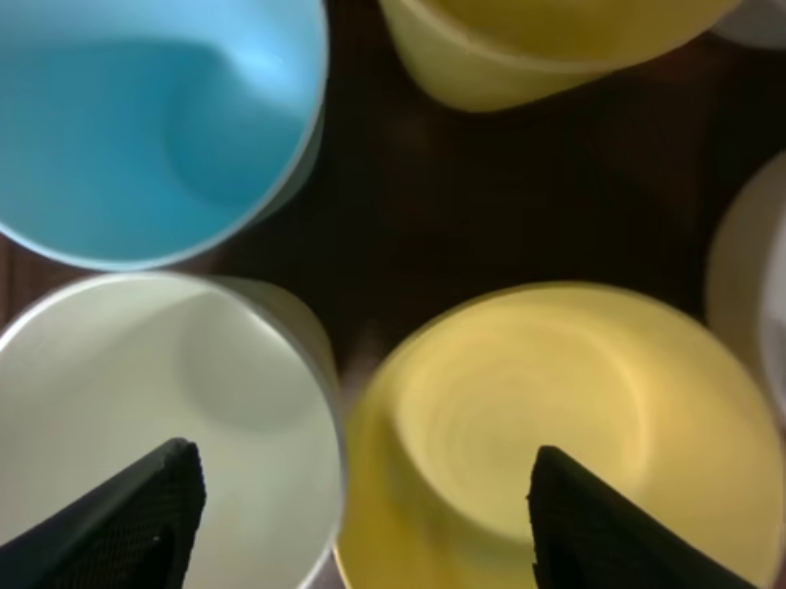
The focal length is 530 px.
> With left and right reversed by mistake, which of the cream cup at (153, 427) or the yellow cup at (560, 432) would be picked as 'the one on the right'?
the cream cup
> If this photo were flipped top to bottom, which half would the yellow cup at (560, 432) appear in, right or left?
right
